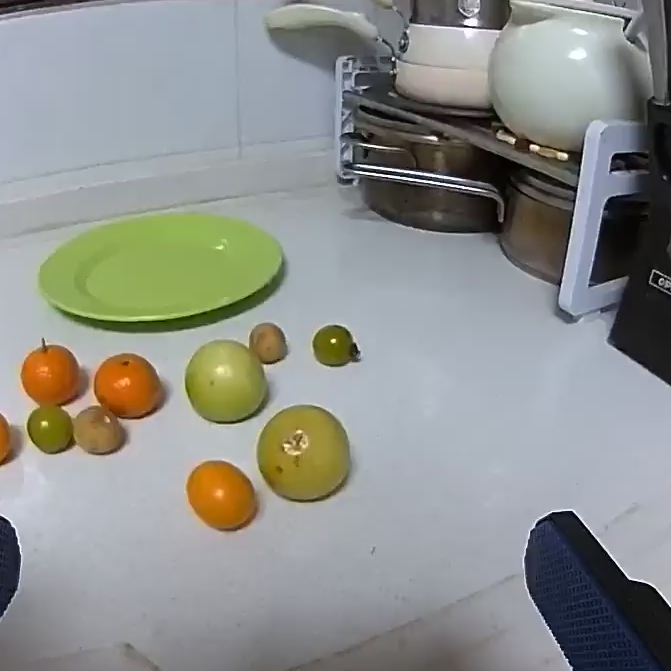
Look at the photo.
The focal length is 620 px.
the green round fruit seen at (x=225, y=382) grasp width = 5 centimetres
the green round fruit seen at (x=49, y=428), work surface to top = 2 centimetres
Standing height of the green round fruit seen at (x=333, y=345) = 2 centimetres
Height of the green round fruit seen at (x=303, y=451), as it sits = 5 centimetres
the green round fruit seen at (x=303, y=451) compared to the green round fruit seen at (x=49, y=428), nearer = the green round fruit seen at (x=303, y=451)
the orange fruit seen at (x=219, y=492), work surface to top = 3 centimetres
